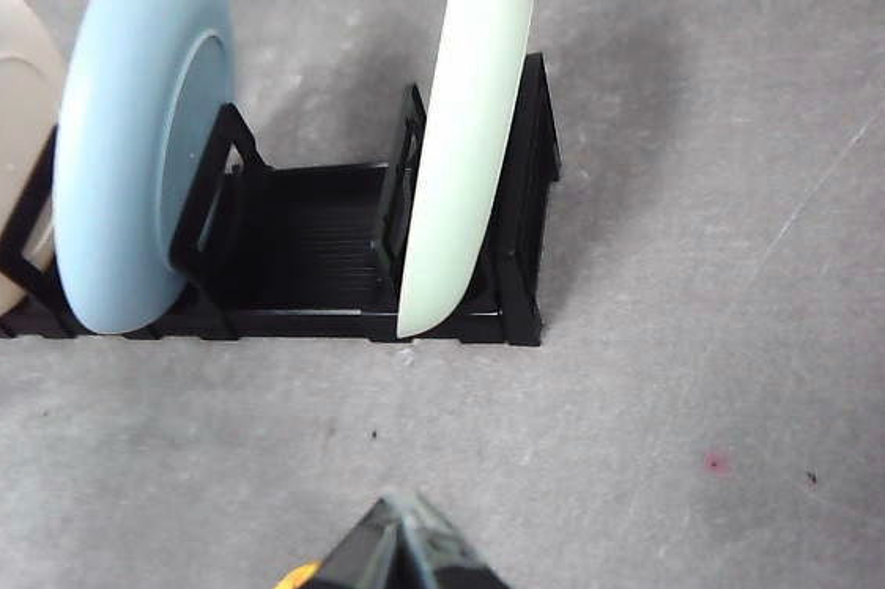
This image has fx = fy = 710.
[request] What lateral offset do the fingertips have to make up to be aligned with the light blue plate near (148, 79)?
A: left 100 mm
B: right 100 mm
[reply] A
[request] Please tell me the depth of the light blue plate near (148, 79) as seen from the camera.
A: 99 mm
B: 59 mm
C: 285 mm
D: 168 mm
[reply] C
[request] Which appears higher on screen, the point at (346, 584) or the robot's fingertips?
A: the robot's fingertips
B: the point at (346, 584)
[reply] A
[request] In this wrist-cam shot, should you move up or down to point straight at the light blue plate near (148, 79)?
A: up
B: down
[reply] A
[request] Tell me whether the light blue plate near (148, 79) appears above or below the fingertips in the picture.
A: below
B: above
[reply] B
